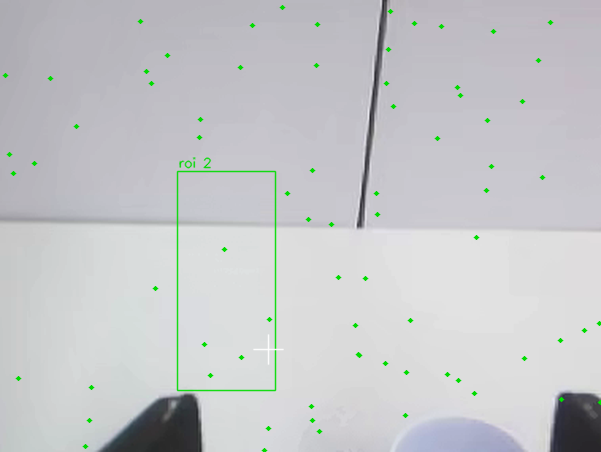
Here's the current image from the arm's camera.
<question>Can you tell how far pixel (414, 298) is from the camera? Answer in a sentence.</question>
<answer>Pixel (414, 298) appears at a camera distance of 59.8 centimeters.</answer>
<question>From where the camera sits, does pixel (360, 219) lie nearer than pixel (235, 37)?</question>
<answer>No</answer>
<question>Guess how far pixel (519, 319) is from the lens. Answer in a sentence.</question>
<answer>The range from the camera to pixel (519, 319) is 57.9 centimeters.</answer>
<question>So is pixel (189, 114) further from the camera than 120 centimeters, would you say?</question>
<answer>No</answer>
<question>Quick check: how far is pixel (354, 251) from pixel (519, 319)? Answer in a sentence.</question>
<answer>As the crow flies, pixel (354, 251) to pixel (519, 319) is 14.7 centimeters.</answer>
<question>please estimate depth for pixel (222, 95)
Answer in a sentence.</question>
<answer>The camera is separated from pixel (222, 95) by 61.3 centimeters.</answer>
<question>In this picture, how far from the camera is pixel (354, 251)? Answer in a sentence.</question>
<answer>Judging by eye, pixel (354, 251) is 64.6 centimeters from the camera.</answer>
